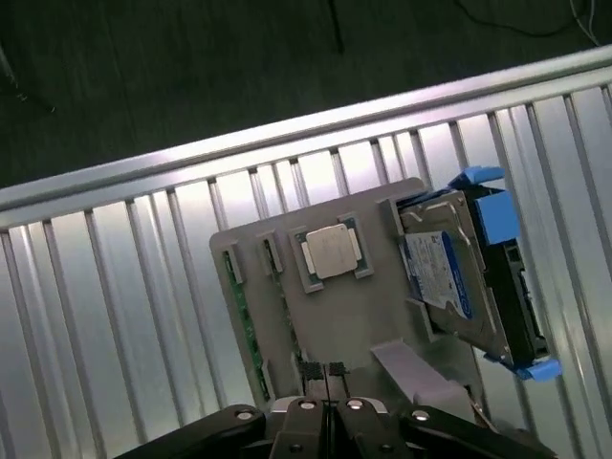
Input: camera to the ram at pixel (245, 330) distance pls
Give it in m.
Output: Roughly 0.317 metres
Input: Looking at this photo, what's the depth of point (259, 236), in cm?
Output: Roughly 32.7 centimetres
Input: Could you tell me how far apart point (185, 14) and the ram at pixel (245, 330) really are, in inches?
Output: Roughly 49.4 inches
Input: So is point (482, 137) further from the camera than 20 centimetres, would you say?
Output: Yes
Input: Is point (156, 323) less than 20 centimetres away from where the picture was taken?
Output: No
